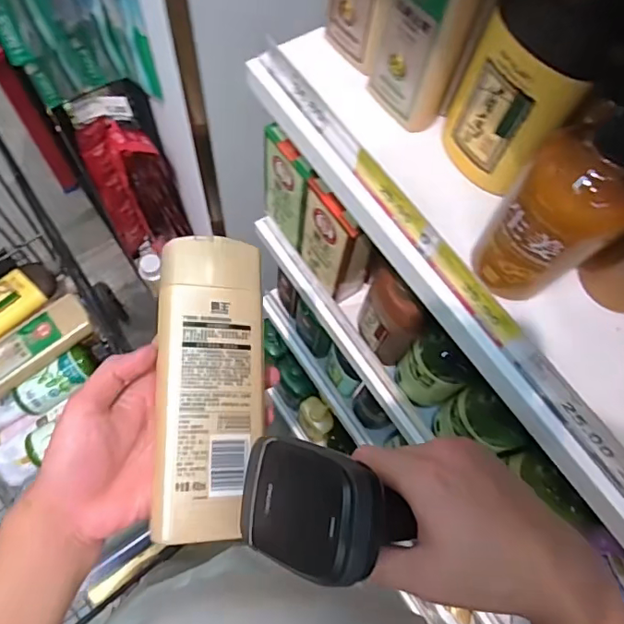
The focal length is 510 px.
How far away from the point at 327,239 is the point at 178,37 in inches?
11.46

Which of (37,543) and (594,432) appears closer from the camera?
(37,543)

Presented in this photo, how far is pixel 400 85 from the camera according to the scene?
0.46 metres

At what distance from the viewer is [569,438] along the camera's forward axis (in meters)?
0.39

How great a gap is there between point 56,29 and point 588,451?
0.76 meters

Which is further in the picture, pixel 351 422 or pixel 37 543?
pixel 351 422

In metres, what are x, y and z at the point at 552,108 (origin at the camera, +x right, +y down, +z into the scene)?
(0.168, -0.143, 0.362)

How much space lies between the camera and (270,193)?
2.355 feet

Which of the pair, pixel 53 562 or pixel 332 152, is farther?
pixel 332 152

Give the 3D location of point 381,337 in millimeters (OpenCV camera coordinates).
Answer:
(88, 32, 652)

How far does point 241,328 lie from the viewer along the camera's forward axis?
1.230 feet

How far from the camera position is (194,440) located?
0.34m

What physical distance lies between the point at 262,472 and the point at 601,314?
299 millimetres

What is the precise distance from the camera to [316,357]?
1004 millimetres

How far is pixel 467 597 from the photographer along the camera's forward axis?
0.906 feet

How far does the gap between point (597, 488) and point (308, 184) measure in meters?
0.41

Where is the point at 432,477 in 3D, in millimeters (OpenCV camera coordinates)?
(68, 94, 293)

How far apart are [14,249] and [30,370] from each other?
9.20 inches

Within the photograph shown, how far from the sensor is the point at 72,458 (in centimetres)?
32.5

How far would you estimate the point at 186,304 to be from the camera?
0.36 m

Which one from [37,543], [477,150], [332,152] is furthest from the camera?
[332,152]

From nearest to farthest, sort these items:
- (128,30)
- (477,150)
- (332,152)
(477,150)
(332,152)
(128,30)

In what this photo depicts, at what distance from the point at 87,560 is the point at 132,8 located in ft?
2.07
